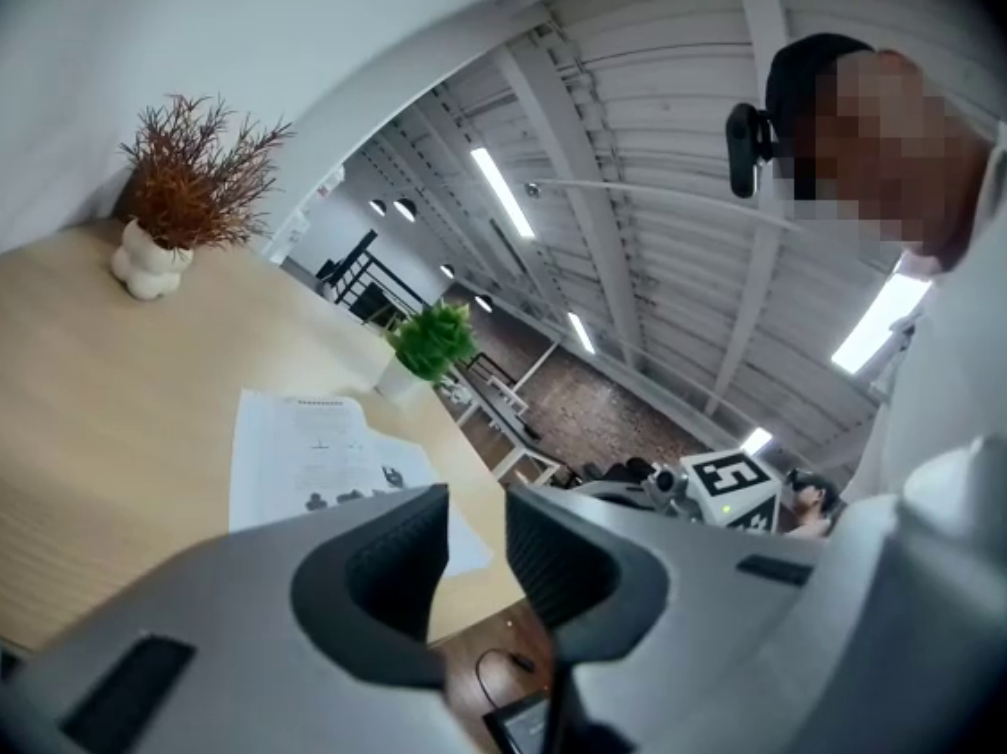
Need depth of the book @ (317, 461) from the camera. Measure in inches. about 10.3 inches
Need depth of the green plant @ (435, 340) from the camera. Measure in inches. about 23.7 inches
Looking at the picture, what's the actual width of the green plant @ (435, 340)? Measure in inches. about 7.7 inches
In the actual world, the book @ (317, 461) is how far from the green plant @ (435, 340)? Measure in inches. about 15.0 inches
